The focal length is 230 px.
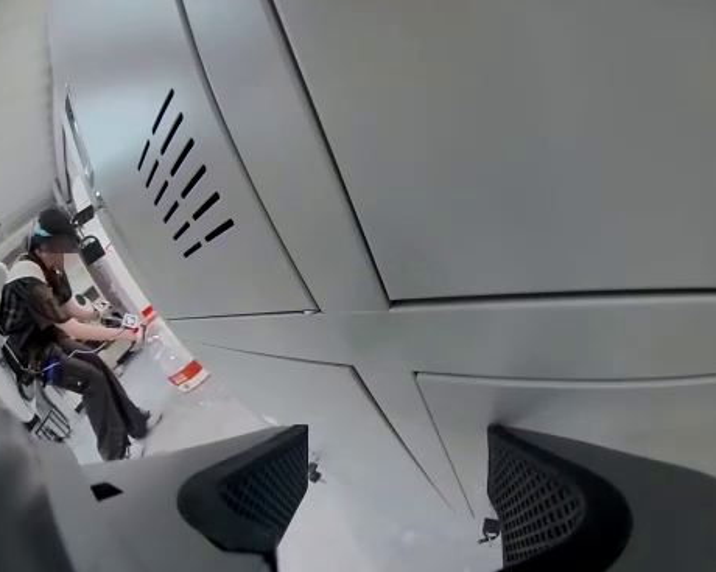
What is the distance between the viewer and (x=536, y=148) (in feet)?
0.108

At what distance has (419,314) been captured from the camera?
6.9 cm

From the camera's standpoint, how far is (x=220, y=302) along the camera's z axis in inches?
5.44

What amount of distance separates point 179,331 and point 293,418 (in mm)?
172

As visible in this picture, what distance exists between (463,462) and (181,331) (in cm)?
30.6

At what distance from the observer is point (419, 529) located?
12.30 inches

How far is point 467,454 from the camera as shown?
0.105 metres

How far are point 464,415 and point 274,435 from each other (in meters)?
0.086

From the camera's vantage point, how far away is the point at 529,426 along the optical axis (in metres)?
0.076

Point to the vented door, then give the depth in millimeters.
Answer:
(223, 177), 79 millimeters

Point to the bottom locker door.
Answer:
(651, 412)

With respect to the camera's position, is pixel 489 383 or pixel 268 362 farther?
pixel 268 362

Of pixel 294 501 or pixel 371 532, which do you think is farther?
pixel 371 532

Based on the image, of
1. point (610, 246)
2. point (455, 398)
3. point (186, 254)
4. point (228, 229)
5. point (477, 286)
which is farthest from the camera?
point (186, 254)

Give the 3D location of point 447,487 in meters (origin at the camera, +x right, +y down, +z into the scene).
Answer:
(0.074, 0.179, 0.155)

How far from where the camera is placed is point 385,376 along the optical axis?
101 mm

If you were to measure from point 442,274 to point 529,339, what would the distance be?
0.032 meters

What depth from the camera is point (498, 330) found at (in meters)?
0.058

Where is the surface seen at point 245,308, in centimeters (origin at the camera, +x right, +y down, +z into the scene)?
(-6.7, 1.2, 13.6)
